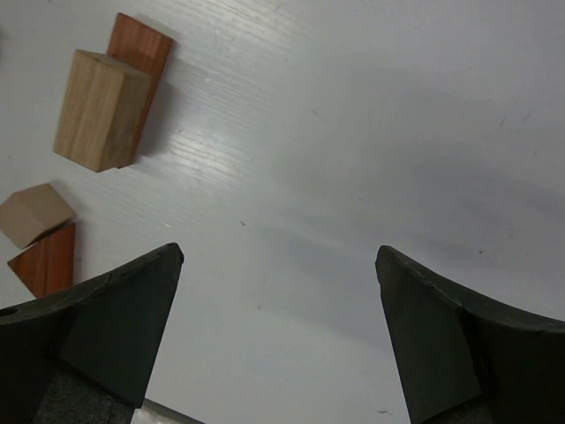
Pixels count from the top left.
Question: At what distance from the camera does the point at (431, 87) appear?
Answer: 8.1 in or so.

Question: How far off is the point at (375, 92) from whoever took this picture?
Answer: The camera is 8.3 in from the point at (375, 92).

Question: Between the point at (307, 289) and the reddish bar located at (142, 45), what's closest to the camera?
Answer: Closer: the reddish bar located at (142, 45)

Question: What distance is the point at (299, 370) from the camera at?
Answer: The camera is 11.1 in from the point at (299, 370).

